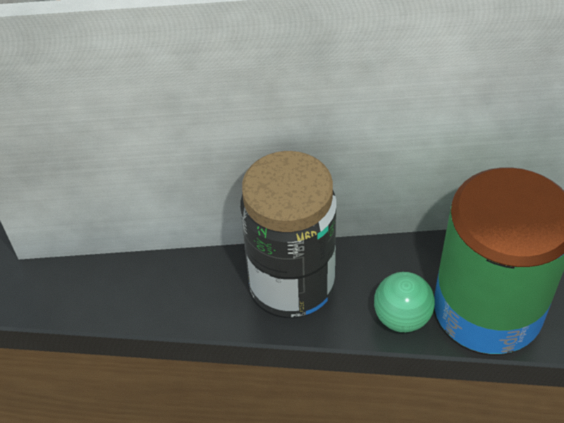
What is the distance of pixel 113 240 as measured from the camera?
63.4cm

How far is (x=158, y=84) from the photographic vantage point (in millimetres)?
519

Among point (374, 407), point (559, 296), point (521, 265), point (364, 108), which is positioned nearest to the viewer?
point (521, 265)

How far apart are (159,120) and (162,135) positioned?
0.013 meters

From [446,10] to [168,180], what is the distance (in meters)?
0.213

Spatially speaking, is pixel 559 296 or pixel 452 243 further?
pixel 559 296

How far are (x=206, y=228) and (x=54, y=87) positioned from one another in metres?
0.162

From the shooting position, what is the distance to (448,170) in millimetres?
596

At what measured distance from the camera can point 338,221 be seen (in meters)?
0.633

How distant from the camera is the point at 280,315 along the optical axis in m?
0.601

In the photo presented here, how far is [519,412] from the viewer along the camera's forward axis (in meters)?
1.572

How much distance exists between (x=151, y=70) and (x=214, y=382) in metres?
1.188

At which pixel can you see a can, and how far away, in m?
(500, 259), 0.501 m

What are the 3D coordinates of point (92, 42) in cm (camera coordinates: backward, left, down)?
(-49.1, 10.5, -9.4)

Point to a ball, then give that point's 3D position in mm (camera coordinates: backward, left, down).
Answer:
(404, 302), at (-569, -79, 58)

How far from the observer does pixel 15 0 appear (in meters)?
0.646

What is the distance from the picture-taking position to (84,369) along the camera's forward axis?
1.654 m

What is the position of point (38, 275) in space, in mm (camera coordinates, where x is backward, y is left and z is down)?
(-636, 175, 46)

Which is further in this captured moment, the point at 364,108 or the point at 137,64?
the point at 364,108
